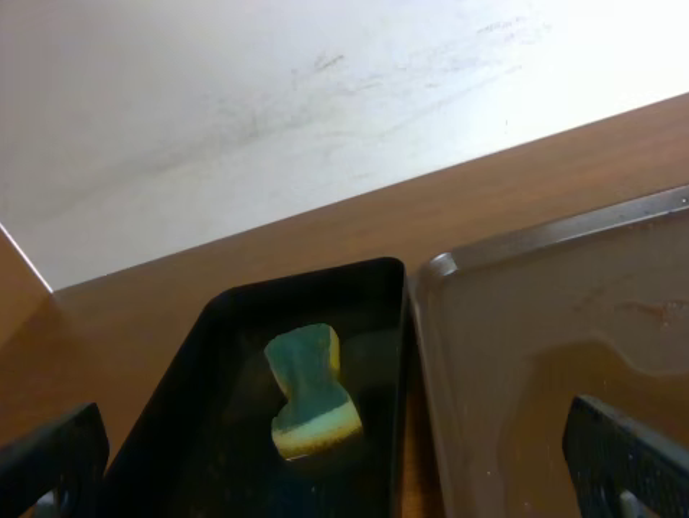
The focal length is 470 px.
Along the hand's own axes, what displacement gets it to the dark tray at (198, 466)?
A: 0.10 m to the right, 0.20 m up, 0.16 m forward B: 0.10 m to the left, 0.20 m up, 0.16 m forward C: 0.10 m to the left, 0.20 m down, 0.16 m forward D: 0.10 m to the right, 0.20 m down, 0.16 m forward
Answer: C
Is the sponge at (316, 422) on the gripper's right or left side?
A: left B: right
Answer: A
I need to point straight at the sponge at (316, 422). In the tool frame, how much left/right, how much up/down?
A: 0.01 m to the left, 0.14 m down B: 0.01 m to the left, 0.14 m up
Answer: A
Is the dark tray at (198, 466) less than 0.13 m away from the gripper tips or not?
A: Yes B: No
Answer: B
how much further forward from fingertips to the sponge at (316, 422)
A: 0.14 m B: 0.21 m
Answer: A
